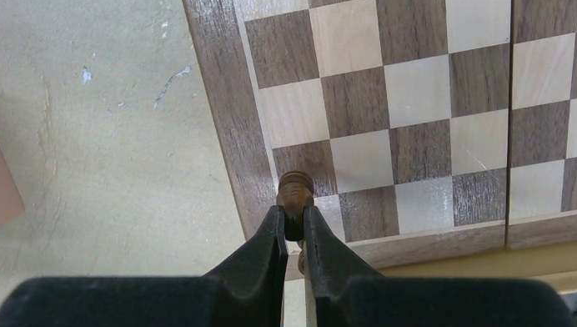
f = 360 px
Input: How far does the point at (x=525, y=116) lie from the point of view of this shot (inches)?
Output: 6.8 inches, roughly.
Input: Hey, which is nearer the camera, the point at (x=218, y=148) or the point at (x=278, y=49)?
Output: The point at (x=278, y=49) sits closer.
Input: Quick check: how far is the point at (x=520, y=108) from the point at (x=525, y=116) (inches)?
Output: Best guess: 0.2 inches.
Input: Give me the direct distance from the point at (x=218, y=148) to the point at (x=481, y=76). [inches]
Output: It comes to 5.6 inches.
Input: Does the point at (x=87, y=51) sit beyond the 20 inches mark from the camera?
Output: No.
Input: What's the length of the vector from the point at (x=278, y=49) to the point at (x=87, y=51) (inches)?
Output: Approximately 4.3 inches.
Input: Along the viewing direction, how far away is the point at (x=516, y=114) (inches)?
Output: The depth is 6.8 inches.
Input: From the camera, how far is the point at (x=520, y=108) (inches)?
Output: Looks like 6.8 inches.
